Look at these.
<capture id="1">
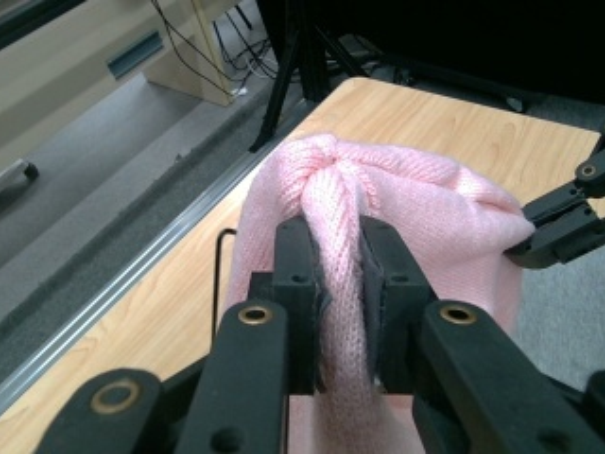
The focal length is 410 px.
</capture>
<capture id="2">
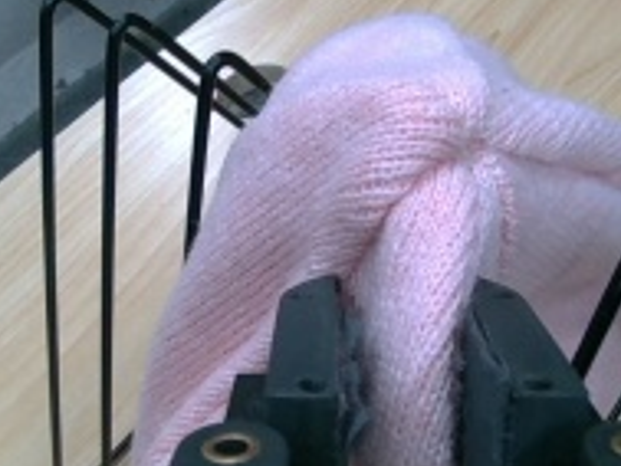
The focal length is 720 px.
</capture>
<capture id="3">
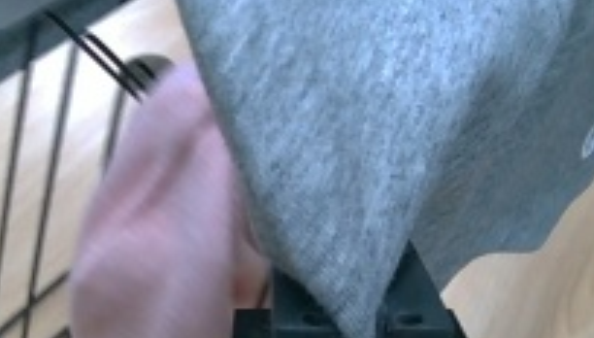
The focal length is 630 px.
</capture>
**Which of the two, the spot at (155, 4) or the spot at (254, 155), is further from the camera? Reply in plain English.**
It's the spot at (155, 4).

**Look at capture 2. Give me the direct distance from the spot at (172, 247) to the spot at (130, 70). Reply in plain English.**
It's about 121.4 cm.

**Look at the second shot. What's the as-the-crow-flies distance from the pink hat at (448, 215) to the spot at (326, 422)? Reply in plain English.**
Roughly 3.3 cm in a straight line.

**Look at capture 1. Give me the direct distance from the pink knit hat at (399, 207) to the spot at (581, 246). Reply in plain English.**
Roughly 11.1 cm.

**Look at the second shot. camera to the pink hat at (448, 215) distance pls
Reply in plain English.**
Approximately 9.1 cm.

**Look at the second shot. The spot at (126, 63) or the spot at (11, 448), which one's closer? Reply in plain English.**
That would be the spot at (11, 448).

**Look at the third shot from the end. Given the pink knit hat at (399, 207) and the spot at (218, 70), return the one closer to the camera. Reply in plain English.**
The pink knit hat at (399, 207) is nearer the lens.

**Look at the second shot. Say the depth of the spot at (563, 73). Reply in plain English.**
Around 40.7 cm.

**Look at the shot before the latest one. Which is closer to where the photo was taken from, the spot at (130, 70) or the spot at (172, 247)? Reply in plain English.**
Pretty sure it's the spot at (172, 247).

